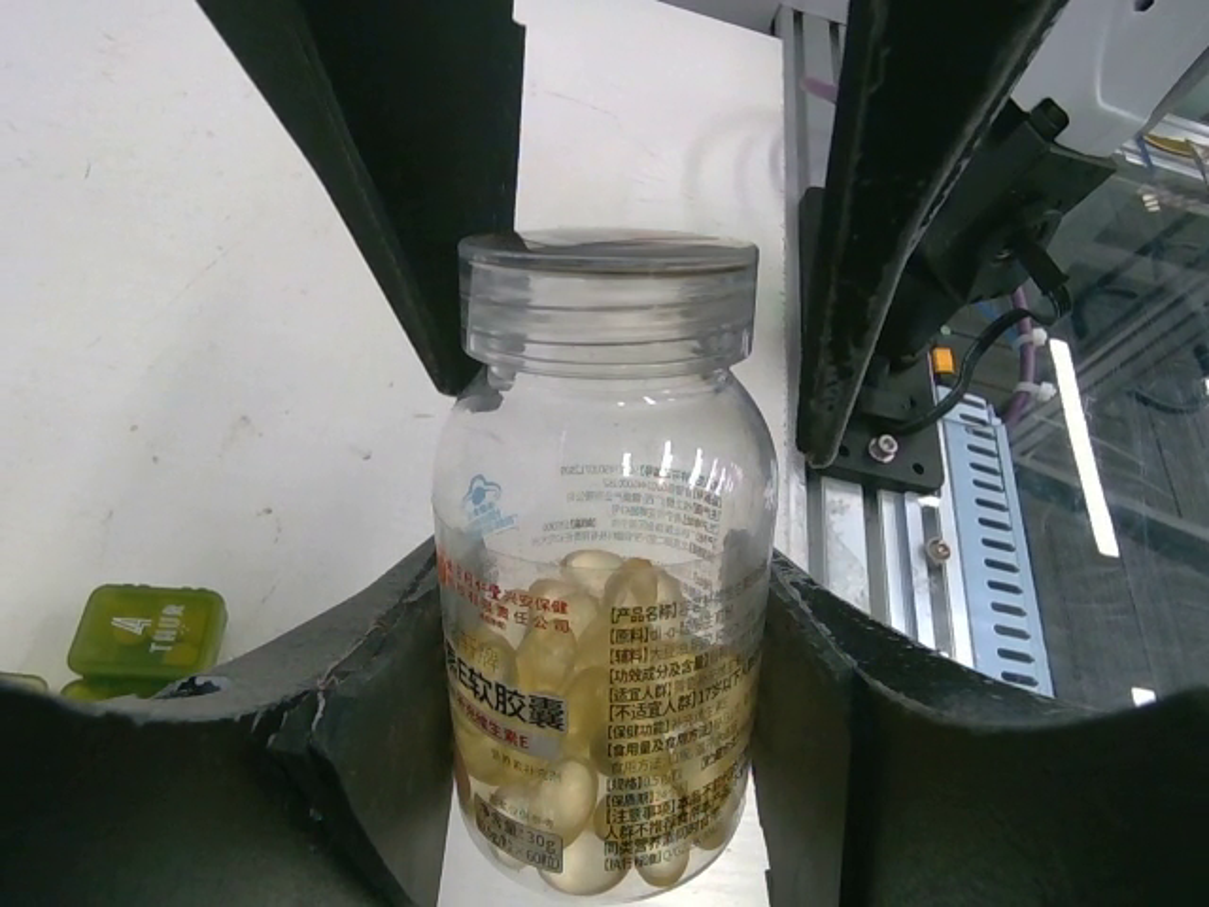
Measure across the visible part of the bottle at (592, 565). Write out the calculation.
True size ≈ 4.6 cm
Edges: (439, 565), (767, 565)
Size in the image = 767 - 439 = 328 px
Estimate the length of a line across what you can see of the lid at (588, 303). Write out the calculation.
True size ≈ 3.7 cm
Edges: (461, 303), (752, 303)
Size in the image = 752 - 461 = 291 px
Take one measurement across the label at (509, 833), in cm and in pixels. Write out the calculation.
True size ≈ 1.5 cm
Edges: (475, 816), (561, 859)
Size in the image = √((561 - 475)² + (859 - 816)²) = 96 px
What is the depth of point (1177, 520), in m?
0.395
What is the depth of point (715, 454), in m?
0.095
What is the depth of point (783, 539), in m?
0.332
